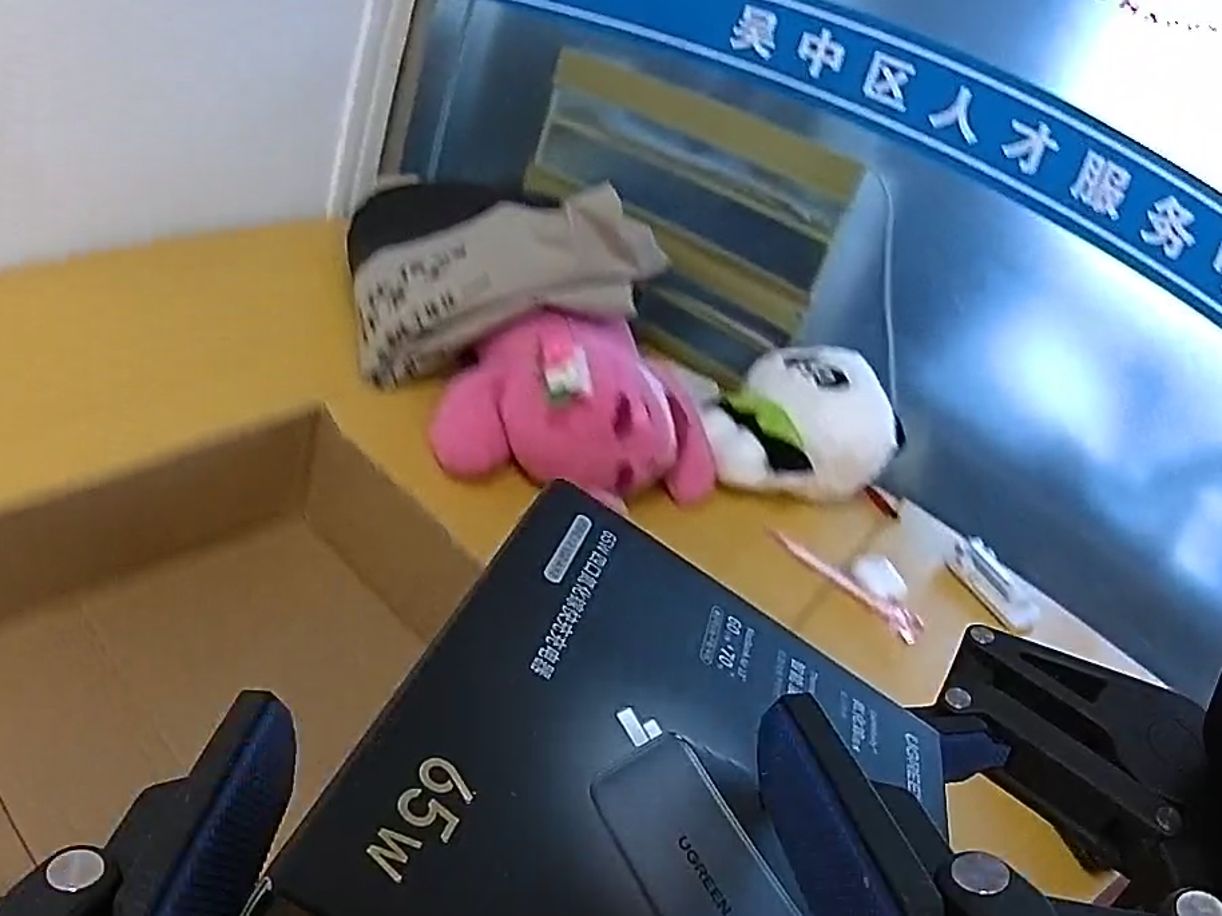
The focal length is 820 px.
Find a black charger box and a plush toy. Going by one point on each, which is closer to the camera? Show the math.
Black charger box: at (534, 915), depth ~ 9.0 cm
Plush toy: at (555, 396), depth ~ 58.6 cm
Compare the depths: 9.0 < 58.6
Closer to the camera: black charger box
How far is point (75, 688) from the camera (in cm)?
37.5
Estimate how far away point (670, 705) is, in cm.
12.3
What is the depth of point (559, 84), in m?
0.947
